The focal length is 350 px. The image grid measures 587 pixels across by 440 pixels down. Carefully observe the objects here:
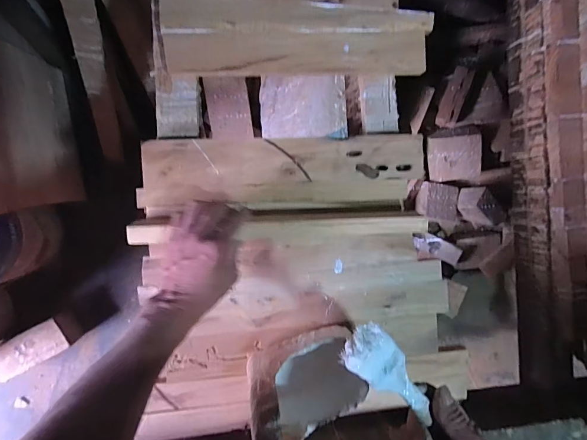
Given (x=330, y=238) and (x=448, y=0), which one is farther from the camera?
(x=448, y=0)

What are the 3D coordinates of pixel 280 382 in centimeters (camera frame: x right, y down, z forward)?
(-2.0, 23.6, 51.9)

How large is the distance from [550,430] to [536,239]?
0.983ft

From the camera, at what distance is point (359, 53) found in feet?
1.711

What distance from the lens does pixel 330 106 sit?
3.064 ft

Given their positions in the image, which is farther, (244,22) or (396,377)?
(244,22)

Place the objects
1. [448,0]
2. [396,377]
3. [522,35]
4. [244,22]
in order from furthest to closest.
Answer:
1. [448,0]
2. [522,35]
3. [244,22]
4. [396,377]

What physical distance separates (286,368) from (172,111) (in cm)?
41.5

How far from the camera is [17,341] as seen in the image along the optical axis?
1057 mm

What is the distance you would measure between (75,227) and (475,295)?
1.431 meters

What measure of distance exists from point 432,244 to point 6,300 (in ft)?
4.622

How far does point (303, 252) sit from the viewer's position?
52.5 cm

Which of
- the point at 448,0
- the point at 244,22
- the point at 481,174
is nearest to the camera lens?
the point at 244,22

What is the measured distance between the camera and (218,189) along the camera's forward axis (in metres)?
0.508

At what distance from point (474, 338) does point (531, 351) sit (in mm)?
805

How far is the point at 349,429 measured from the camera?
551 mm

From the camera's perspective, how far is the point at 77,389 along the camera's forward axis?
0.316 m

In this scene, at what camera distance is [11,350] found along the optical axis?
1.050 metres

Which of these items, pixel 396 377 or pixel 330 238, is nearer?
pixel 396 377

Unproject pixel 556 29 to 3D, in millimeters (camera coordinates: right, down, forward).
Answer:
(416, -303, 574)

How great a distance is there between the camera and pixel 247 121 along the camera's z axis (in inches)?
41.14

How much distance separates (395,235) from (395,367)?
23.7cm

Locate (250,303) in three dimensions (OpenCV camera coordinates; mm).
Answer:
(-63, 122, 518)
